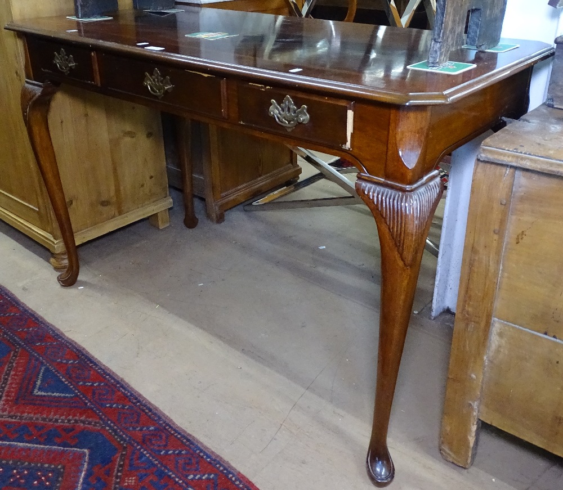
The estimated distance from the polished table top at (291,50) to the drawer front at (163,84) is 30 cm.
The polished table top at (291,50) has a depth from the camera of 196 cm.
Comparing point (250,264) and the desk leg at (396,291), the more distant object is point (250,264).
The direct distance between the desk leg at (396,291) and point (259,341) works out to 74 cm.
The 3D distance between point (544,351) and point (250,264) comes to 125 cm.
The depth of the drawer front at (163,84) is 198 cm.
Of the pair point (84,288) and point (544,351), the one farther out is point (84,288).
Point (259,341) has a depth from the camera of 239 cm.
